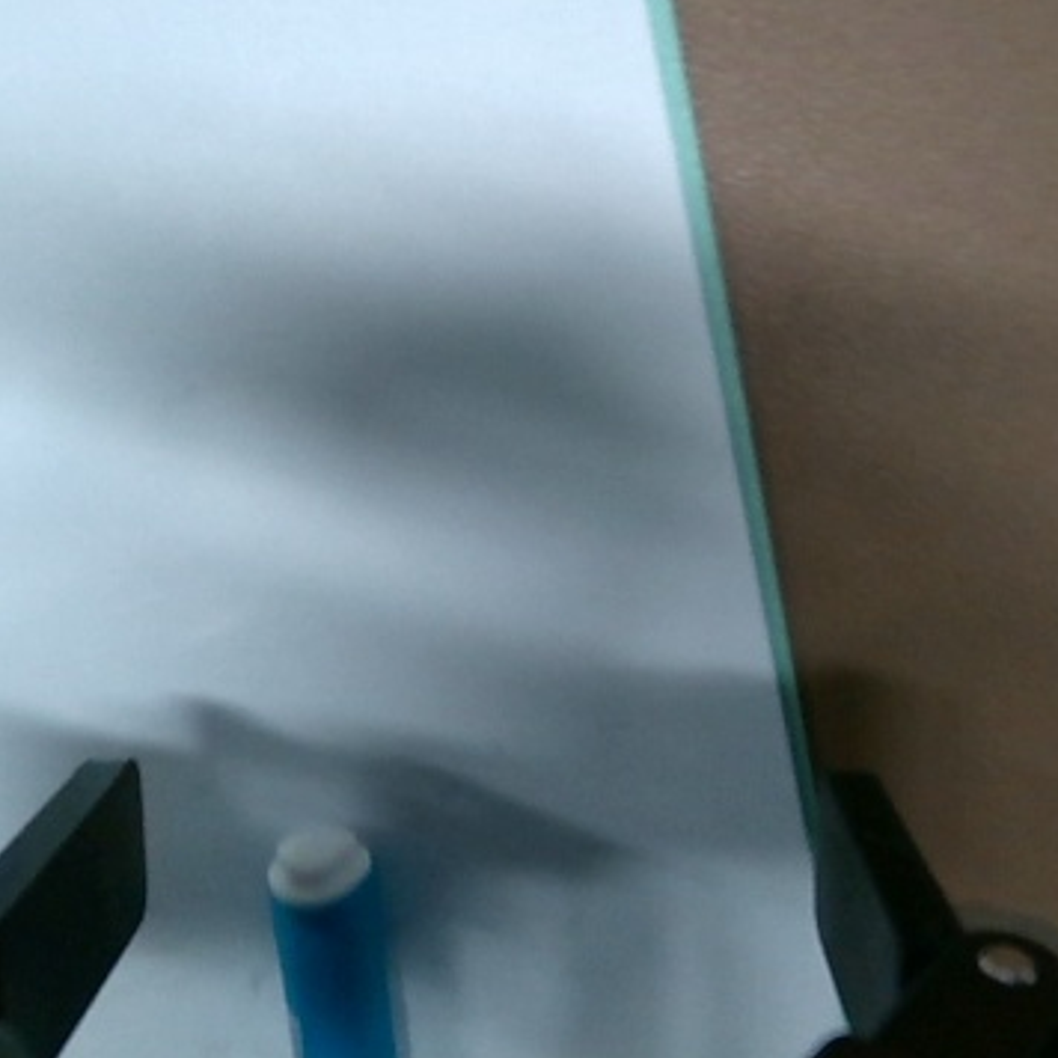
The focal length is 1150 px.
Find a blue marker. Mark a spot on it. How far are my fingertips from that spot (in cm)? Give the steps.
Where the fingertips would meet: pixel (490, 798), depth ≈ 16.4 cm
Blue marker: pixel (325, 893), depth ≈ 16.8 cm
Ahead = object depth - fingertip depth = 16.8 - 16.4 = 0.4 cm
Right of the fingertips ≈ -2.5 cm
Down from the fingertips ≈ 1.6 cm
Distance = √(ahead² + right² + down²) = √(0.4² + (-2.5)² + 1.6²) = 3.0 cm
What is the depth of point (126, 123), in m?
0.16
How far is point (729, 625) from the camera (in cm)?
17.5
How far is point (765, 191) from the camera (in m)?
0.17
